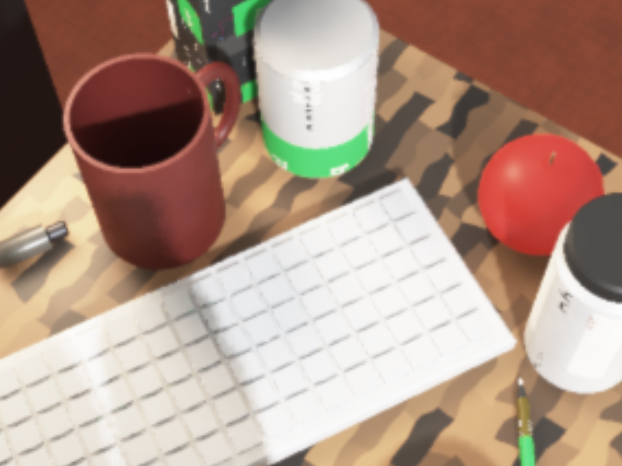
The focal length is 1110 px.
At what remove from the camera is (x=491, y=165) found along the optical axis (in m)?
0.678

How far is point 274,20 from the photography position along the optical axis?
0.660 meters

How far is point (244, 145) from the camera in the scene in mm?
749

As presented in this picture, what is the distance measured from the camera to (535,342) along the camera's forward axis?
0.642m

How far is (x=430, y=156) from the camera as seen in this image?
0.742 meters

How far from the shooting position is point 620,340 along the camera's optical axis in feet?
1.928

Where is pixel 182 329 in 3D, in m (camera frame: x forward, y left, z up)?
(0.662, 0.078, -0.058)

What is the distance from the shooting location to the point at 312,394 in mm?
640

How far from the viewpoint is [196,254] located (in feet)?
2.299

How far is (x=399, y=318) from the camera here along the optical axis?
0.664 metres
